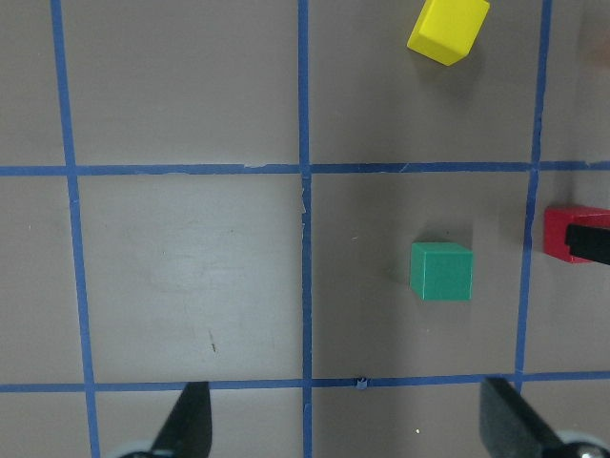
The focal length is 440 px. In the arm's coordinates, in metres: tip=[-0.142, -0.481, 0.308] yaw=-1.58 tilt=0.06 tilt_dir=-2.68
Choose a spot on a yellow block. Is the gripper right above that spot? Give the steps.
Yellow block: at (448, 26)
Where the gripper would land: (311, 239)
Gap right in the image ≈ 0.122 m
Gap up in the image ≈ 0.199 m
Image right, in the arm's axes = (cos(yaw), sin(yaw)) = (cos(-1.58), sin(-1.58)) = (-0.009, -1.000)
Image up, in the arm's axes = (-sin(yaw), cos(yaw)) = (1.000, -0.009)
Move = gap right × image right + gap up × image up = 0.122 × (-0.009, -1.000) + 0.199 × (1.000, -0.009) = (0.198, -0.124) m
New position = tip + move = (-0.142, -0.481) + (0.198, -0.124) = (0.056, -0.605) m
Length of the move = √(0.198² + (-0.124)²) = 0.234 m
Lined up (within 0.02 m)? 0.234 ≥ 0.02, so no
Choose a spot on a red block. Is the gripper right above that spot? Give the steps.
Red block: at (558, 217)
Where the gripper would land: (311, 239)
Gap right in the image ≈ 0.252 m
Gap up in the image ≈ 0.023 m
Image right, in the arm's axes = (cos(yaw), sin(yaw)) = (cos(-1.58), sin(-1.58)) = (-0.009, -1.000)
Image up, in the arm's axes = (-sin(yaw), cos(yaw)) = (1.000, -0.009)
Move = gap right × image right + gap up × image up = 0.252 × (-0.009, -1.000) + 0.023 × (1.000, -0.009) = (0.021, -0.252) m
New position = tip + move = (-0.142, -0.481) + (0.021, -0.252) = (-0.121, -0.733) m
Length of the move = √(0.021² + (-0.252)²) = 0.253 m
Lined up (within 0.02 m)? 0.253 ≥ 0.02, so no
